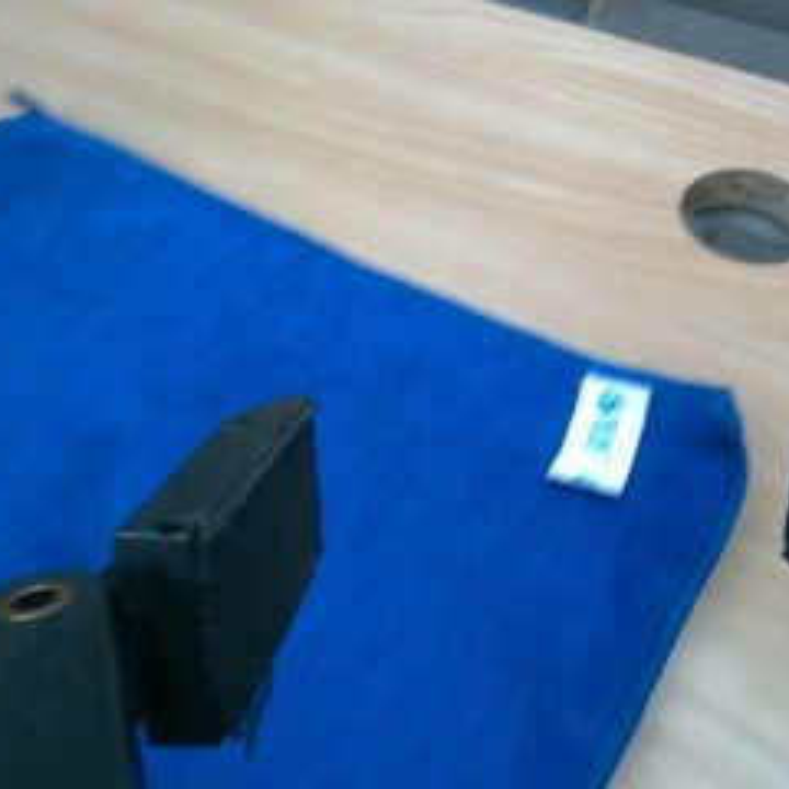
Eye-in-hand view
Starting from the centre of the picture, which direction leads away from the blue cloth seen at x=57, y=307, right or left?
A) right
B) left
A
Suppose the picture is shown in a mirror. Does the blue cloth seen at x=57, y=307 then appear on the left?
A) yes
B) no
B
